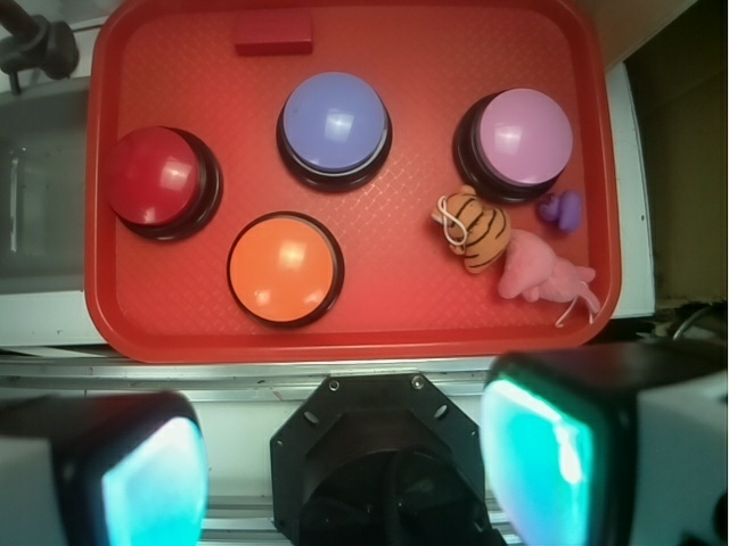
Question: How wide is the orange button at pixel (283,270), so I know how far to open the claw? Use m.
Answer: Approx. 0.079 metres.

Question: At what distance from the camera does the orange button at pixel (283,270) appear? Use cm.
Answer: Approx. 25.1 centimetres.

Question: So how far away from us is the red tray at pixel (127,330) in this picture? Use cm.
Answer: Approx. 27.5 centimetres.

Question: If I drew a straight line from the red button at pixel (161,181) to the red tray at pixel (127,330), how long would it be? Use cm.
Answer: Approx. 11.4 centimetres.

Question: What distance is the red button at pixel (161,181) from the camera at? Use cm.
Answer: Approx. 25.6 centimetres.

